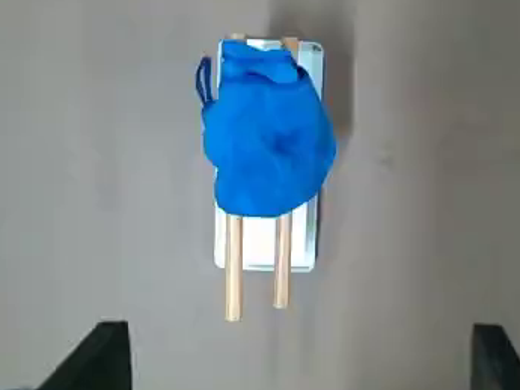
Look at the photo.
fingertip plane to the blue rag ... 302 mm
the blue rag lateral offset from jaws ... left 50 mm
Hand cam up/down from the gripper axis for the blue rag ... up
